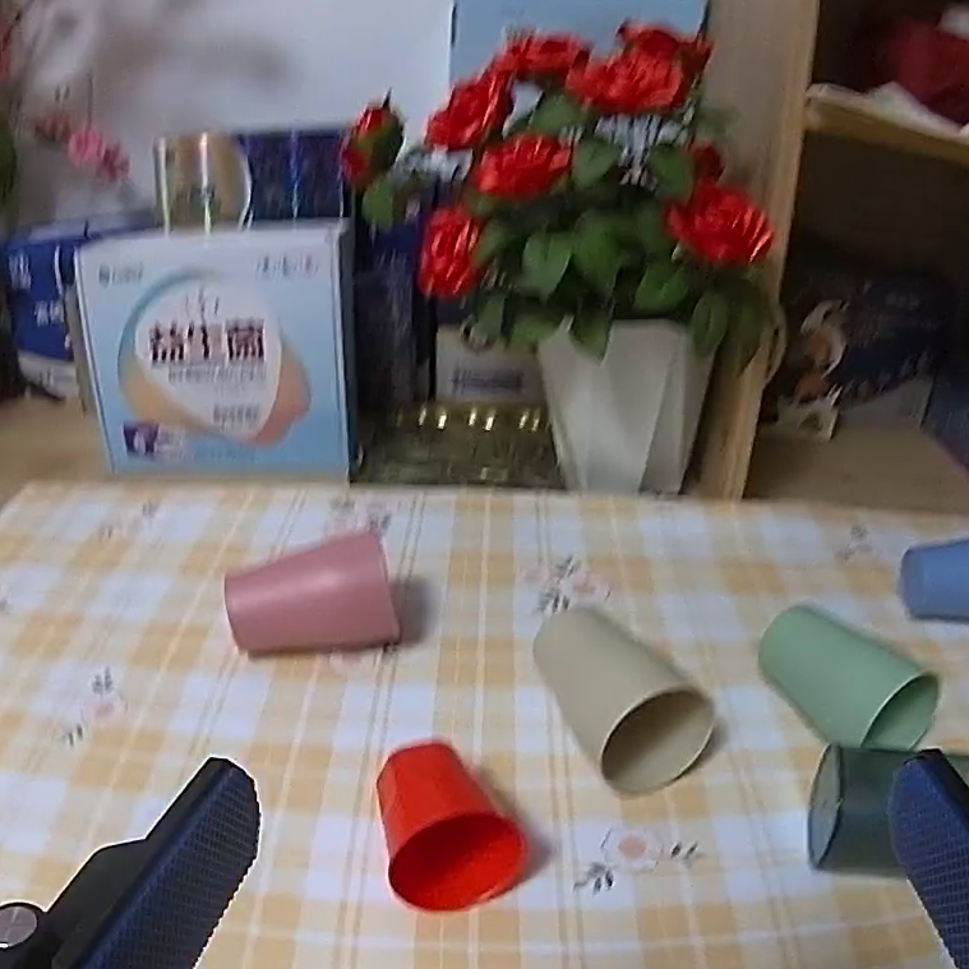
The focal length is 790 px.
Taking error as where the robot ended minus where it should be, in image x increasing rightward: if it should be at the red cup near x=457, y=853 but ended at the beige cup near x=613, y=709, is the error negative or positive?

Positive.

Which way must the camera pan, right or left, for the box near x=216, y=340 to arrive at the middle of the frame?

Left.

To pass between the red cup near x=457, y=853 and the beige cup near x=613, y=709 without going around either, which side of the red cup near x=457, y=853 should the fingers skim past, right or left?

Right.

